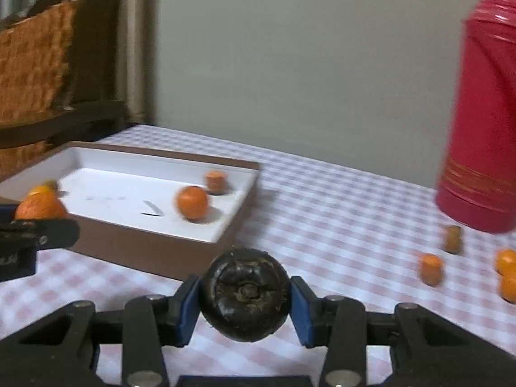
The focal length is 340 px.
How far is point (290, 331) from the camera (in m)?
0.245
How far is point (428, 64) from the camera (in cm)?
49.2
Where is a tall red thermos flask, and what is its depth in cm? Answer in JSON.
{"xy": [490, 105], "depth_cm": 34.4}
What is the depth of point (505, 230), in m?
0.384
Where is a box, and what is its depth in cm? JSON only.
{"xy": [113, 189], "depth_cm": 45.5}
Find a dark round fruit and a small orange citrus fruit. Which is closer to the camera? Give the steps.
Dark round fruit: pixel (244, 295), depth ≈ 12.8 cm
Small orange citrus fruit: pixel (191, 201), depth ≈ 37.8 cm
Depths: 12.8 < 37.8
Answer: dark round fruit
